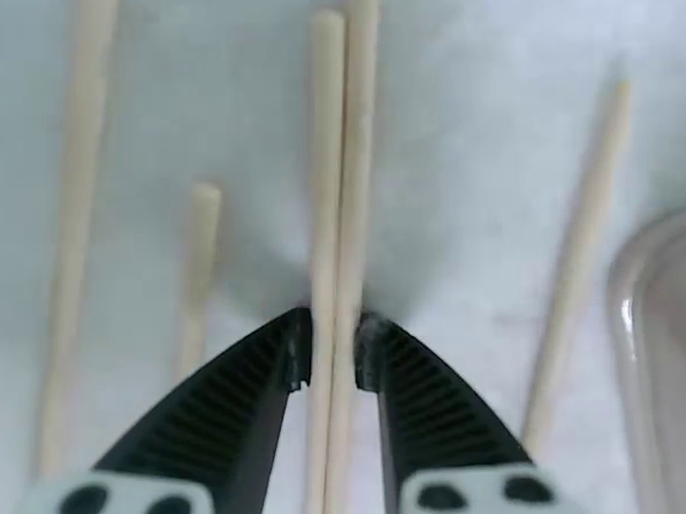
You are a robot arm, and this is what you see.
Question: From the camera, how far is the spot at 187,261 in centimeters? A rough figure will do.
Answer: 13 centimetres

Question: What is the distance between the camera and the spot at 463,262 in centimeters? A rough figure will do.
Answer: 13 centimetres

Question: Camera-to-spot at 55,229 range in centimeters? A rough figure will do.
Answer: 13 centimetres

Question: what's the real distance the spot at 563,6 to the spot at 55,229
Report lengths in centimeters. A rough figure will do.
Answer: 12 centimetres

